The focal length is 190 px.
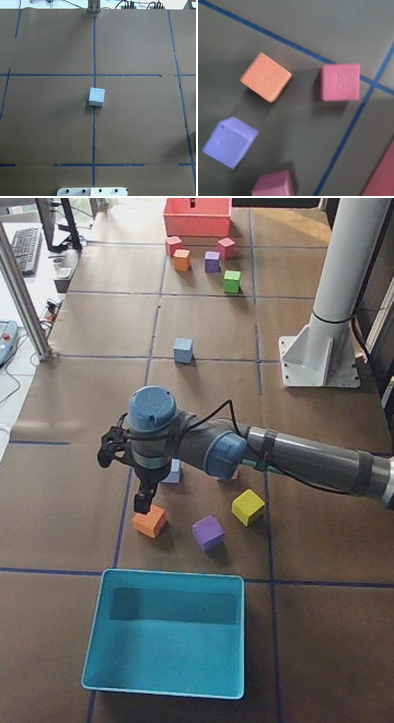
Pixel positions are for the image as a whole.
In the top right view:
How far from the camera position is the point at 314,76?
1.204ft

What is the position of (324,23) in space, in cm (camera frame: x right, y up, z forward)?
(5.4, 14.3, 35.9)

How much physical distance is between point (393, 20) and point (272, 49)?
24.0cm

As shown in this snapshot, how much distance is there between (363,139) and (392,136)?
5.9 centimetres

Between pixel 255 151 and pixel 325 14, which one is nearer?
pixel 325 14

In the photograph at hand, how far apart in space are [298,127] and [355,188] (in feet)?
0.561

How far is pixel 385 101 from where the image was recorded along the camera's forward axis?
361 mm

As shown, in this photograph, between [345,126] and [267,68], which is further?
[345,126]

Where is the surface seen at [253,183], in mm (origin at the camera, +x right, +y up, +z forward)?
(-85, -172, 389)

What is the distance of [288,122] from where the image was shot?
14.80 inches

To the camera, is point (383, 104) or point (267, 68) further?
point (383, 104)

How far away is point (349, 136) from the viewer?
0.370 meters

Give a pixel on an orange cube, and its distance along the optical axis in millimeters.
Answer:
(265, 76), 313 millimeters

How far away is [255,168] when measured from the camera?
38.7cm

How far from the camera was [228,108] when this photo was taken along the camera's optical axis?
0.382 m

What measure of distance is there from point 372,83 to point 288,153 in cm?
21.6

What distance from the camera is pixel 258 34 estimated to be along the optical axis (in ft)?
1.212

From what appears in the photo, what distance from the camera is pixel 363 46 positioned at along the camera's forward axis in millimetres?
357
